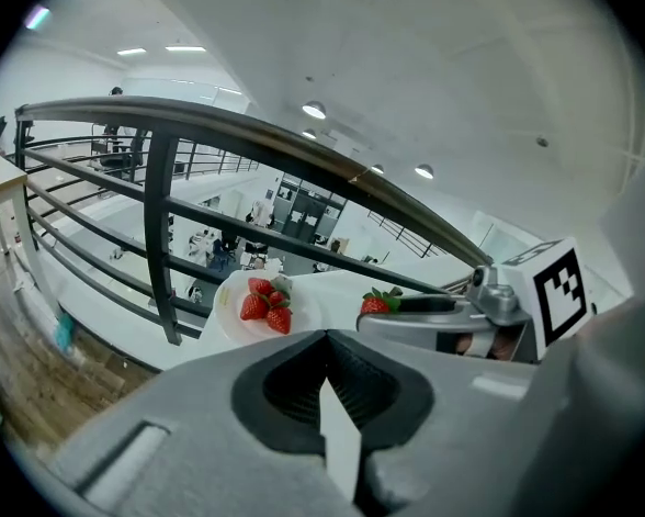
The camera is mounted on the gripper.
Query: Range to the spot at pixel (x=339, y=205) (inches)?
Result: 301 in
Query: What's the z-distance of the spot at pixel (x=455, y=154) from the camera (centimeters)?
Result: 305 cm
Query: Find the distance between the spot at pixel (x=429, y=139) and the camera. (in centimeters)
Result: 320 cm
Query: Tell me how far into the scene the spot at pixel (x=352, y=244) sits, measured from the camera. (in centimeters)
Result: 840 cm
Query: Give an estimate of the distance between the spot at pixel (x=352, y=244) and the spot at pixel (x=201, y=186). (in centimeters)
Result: 700 cm
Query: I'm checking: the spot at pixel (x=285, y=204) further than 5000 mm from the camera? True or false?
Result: true
